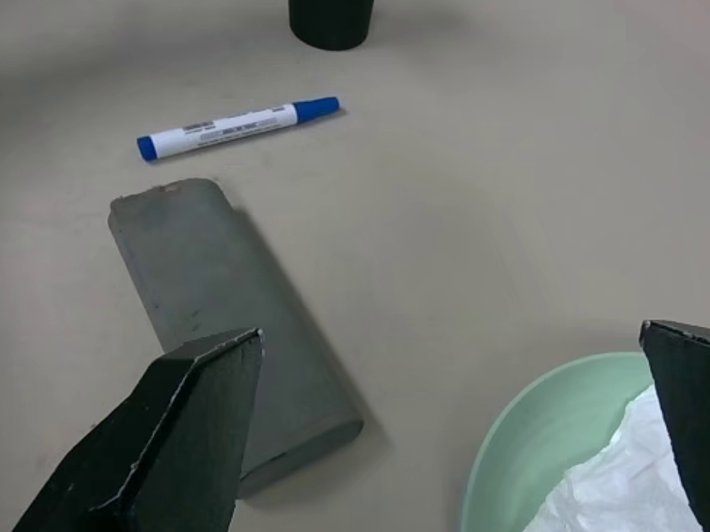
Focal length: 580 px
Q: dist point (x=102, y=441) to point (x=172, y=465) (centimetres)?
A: 0.8 centimetres
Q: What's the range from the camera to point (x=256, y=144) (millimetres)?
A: 358 millimetres
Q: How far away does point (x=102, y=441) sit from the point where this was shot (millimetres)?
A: 66 millimetres
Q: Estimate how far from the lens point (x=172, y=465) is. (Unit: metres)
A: 0.067 metres
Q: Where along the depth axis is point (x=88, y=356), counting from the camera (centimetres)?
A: 26.6 centimetres
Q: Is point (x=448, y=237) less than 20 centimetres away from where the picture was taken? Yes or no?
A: no
